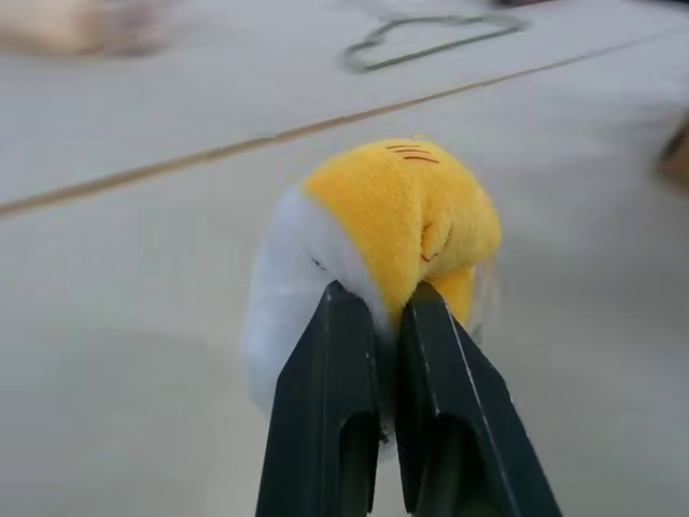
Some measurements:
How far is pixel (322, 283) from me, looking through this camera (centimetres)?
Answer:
8.6 centimetres
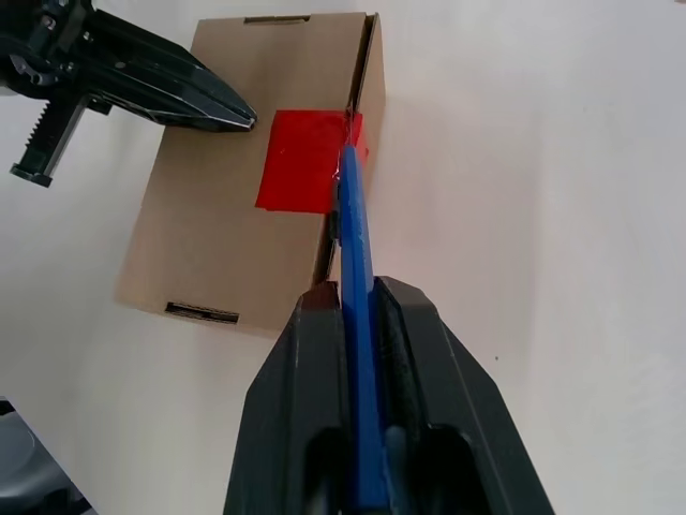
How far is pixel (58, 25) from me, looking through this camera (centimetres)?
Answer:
15.1 centimetres
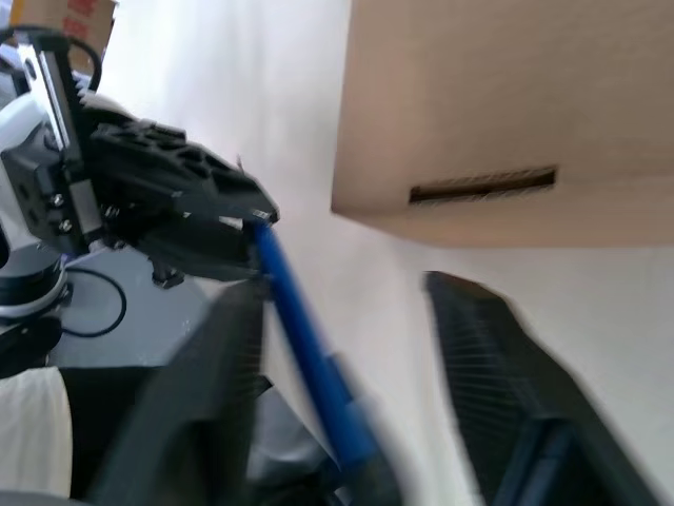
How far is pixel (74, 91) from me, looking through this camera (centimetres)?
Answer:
13.2 centimetres
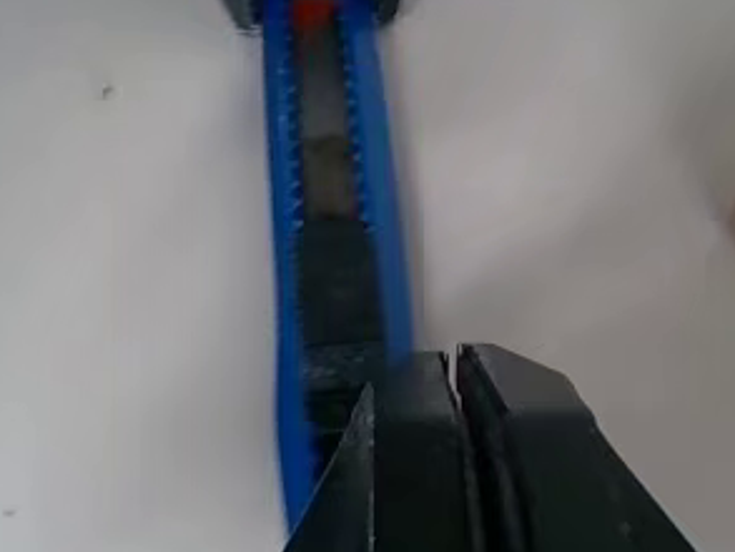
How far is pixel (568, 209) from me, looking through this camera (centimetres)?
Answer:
12.3 centimetres
